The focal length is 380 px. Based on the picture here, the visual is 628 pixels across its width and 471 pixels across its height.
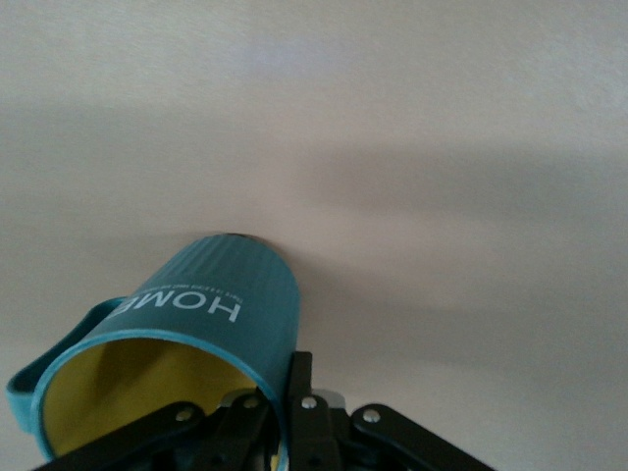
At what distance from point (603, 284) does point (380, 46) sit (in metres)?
0.164

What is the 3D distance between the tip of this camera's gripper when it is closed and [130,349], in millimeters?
77

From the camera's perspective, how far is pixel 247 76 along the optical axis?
0.175m

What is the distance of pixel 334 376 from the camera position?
0.744 feet

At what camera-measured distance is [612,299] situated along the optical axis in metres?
0.197

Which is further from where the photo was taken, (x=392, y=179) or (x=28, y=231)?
(x=28, y=231)

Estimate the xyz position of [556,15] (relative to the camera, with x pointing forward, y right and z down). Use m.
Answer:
(0.157, 0.100, -0.093)

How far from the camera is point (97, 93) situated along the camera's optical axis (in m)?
0.182

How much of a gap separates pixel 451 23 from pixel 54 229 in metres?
0.226

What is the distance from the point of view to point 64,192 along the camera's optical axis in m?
0.201

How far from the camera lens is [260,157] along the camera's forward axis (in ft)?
0.612

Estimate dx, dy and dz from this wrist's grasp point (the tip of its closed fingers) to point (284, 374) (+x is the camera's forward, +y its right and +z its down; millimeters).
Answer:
(-29, -1, -11)

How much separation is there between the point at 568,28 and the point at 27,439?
400 mm

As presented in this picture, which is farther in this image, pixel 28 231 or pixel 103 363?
pixel 28 231

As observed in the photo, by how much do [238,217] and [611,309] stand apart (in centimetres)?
20.2

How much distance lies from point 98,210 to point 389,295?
6.43 inches

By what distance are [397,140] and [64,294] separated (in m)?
0.209

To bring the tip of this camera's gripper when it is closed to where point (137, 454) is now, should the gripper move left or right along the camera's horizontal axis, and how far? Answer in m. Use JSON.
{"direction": "left", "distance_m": 0.034}

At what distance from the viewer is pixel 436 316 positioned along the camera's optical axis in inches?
8.19

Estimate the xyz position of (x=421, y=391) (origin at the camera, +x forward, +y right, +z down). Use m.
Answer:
(0.225, 0.063, 0.092)

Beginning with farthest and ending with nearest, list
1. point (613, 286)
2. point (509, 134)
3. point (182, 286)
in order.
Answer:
point (613, 286), point (509, 134), point (182, 286)

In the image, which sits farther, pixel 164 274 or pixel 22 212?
pixel 22 212

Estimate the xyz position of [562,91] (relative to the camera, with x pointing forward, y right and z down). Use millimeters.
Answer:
(166, 109, -64)

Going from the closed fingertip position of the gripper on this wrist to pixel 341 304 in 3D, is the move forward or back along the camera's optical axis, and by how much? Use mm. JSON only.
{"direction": "forward", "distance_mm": 46}

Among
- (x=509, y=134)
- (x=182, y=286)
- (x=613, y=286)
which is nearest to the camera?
(x=182, y=286)

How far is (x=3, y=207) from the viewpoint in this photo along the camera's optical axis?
0.678ft

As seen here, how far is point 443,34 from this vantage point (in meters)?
0.163
